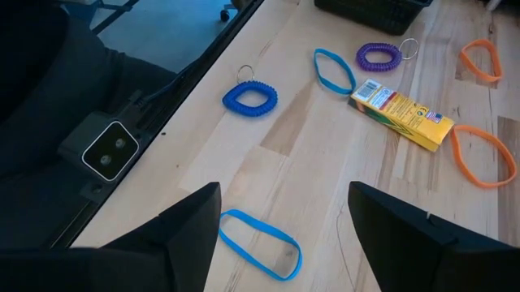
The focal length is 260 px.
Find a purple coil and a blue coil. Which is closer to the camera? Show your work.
Purple coil: pixel (388, 49), depth ≈ 32.2 cm
Blue coil: pixel (255, 86), depth ≈ 29.3 cm
Compare the depths: 29.3 < 32.2
Closer: blue coil
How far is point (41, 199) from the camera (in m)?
0.42
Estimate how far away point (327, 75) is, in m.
0.31
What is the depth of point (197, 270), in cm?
7.8
